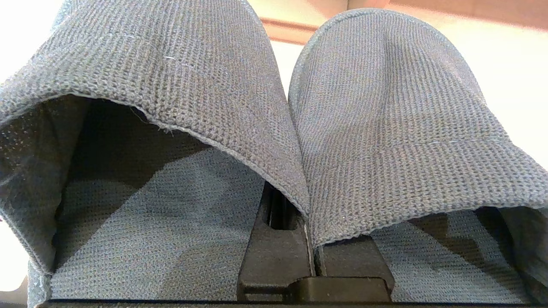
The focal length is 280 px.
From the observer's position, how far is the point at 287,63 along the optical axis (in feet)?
1.885

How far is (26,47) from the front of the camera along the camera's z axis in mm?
565

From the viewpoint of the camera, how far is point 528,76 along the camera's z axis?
646 millimetres

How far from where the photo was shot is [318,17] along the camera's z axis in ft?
1.962

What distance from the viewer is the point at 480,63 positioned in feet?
2.090

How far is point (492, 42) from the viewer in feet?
2.090

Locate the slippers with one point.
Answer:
[385, 120]
